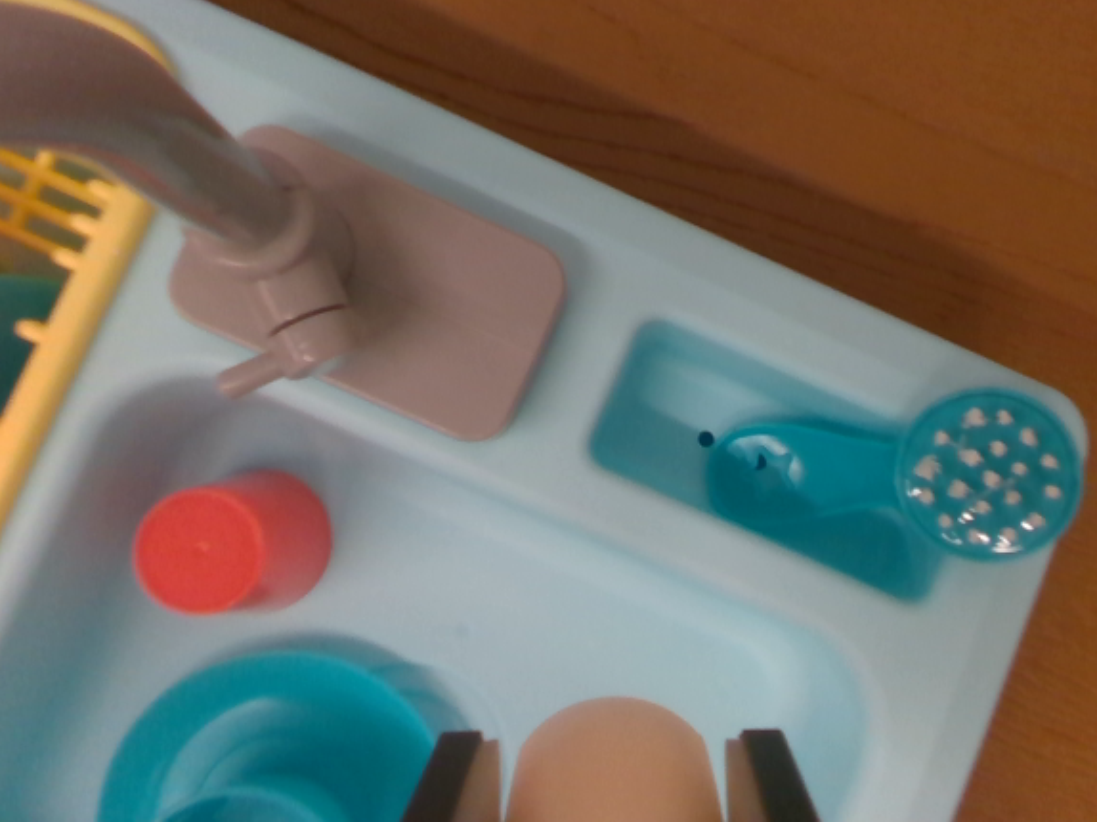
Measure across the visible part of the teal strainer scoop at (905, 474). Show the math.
Real size ~ 9.8 cm
Edge pixels: (709, 474), (1082, 474)
Size in pixels = 1082 - 709 = 373 px
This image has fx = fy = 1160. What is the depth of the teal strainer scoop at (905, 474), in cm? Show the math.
Depth = focal length * real size / size in pixels = 1160 * 9.8 / 373 = 30.5 cm
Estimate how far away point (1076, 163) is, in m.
0.398
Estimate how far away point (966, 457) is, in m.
0.269
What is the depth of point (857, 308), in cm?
29.3
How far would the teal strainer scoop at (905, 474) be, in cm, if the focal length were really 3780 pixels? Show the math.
Depth = focal length * real size / size in pixels = 3780 * 9.8 / 373 = 99.3 cm
